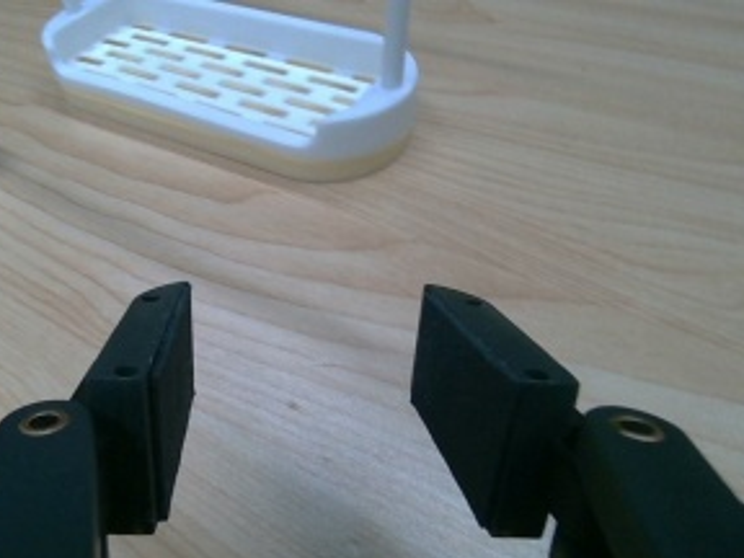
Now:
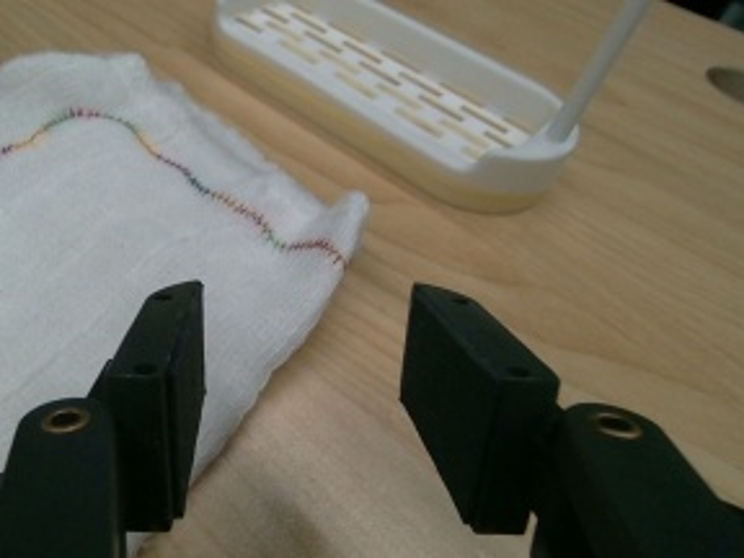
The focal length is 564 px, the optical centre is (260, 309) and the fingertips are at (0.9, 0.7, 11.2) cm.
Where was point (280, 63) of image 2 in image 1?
[119, 90]
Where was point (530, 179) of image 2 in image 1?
[381, 133]
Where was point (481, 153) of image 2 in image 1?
[322, 123]
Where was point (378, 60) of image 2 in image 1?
[221, 56]
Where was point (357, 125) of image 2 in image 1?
[202, 130]
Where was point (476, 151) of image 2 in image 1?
[322, 120]
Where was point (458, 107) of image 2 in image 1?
[305, 79]
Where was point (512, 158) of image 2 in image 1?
[351, 119]
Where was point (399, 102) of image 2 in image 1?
[242, 93]
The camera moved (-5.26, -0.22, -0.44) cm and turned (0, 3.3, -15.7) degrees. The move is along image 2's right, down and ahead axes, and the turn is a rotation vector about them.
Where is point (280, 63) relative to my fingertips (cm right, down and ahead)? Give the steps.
Match in image 1: (119, 90)
Lens distortion: small
Without the rotation = (119, 90) rotated by (0, -3.3, 15.7) degrees = (150, 52)
Shift in x = 150 - 280 = -130 px
Pixels from centre = 150 - 260 = -110 px
Depth = (focal length × move right - pixels from centre × move ahead) / shift = (564 × (-5.26) - (-110) × (-0.44)) / (-130) = (-2966.64 - 48.4) / (-130) = -3015.04 / (-130) = 23.2 cm
Right of the camera = (x - centre x) × depth / focal length = (280 - 260) × 23.2 / 564 = 0.8 cm
Down from the camera = (y - centre y) × depth / focal length = (63 - 309) × 23.2 / 564 = -10.1 cm
From the fingertips = (right, down, depth) - fingertips = (0.8, -10.1, 23.2) - (0.9, 0.7, 11.2) = (-0.1, -10.8, 12.0) cm
Would closing now pinch that exact spot? no
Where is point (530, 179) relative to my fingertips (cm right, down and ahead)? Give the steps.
Match in image 1: (381, 133)
Lens distortion: small
Without the rotation = (381, 133) rotated by (0, -3.3, 15.7) degrees = (390, 170)
Shift in x = 390 - 530 = -140 px
Pixels from centre = 390 - 260 = 130 px
Depth = (focal length × move right - pixels from centre × move ahead) / shift = (564 × (-5.26) - 130 × (-0.44)) / (-140) = (-2966.64 - (-57.2)) / (-140) = -2909.44 / (-140) = 20.8 cm
Right of the camera = (x - centre x) × depth / focal length = (530 - 260) × 20.8 / 564 = 10.0 cm
Down from the camera = (y - centre y) × depth / focal length = (179 - 309) × 20.8 / 564 = -4.8 cm
From the fingertips = (right, down, depth) - fingertips = (10.0, -4.8, 20.8) - (0.9, 0.7, 11.2) = (9.1, -5.5, 9.6) cm
Would closing now pinch that exact spot? no
